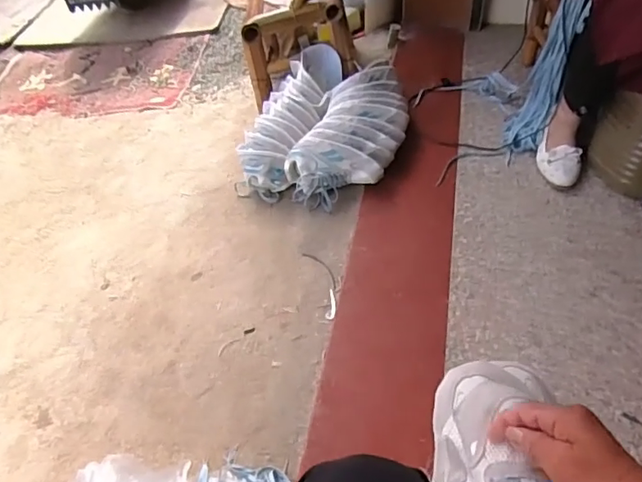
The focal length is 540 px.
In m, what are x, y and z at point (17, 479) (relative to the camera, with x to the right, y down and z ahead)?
(-0.553, 0.435, 0.988)

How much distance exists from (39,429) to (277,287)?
533 mm

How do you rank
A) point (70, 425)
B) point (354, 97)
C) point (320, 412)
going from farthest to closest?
point (354, 97) > point (70, 425) > point (320, 412)

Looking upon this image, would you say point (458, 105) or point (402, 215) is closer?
point (402, 215)

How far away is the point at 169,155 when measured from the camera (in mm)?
1550

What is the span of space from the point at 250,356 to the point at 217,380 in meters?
0.078

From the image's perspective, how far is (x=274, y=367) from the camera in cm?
102.8

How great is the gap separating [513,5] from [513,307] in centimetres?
110.2

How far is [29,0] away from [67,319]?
1727 millimetres

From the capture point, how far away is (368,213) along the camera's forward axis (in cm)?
123.5

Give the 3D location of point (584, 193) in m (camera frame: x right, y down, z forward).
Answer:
(0.600, -0.109, 1.236)

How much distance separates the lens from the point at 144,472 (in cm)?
82.1

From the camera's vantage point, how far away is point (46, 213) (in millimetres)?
1474

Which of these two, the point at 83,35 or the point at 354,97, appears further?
the point at 83,35

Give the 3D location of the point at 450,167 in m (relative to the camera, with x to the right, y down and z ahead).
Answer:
(0.313, -0.177, 1.307)

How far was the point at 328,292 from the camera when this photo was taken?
43.91 inches

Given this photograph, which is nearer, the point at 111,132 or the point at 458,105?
the point at 458,105

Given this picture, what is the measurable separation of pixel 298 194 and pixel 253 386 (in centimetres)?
49.6

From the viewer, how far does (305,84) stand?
1.408 m

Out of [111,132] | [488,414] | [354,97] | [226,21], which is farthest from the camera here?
[226,21]

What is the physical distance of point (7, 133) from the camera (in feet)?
5.834

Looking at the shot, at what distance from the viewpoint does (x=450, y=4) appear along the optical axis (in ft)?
5.566

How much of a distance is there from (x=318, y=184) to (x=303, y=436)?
22.95 inches
